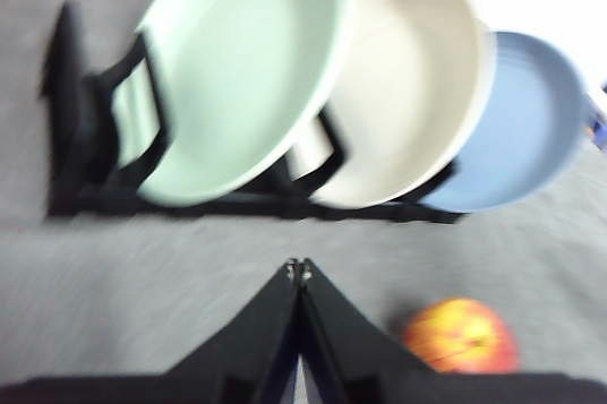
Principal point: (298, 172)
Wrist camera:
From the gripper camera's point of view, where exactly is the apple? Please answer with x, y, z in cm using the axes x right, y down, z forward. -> (10.8, 11.1, 35.0)
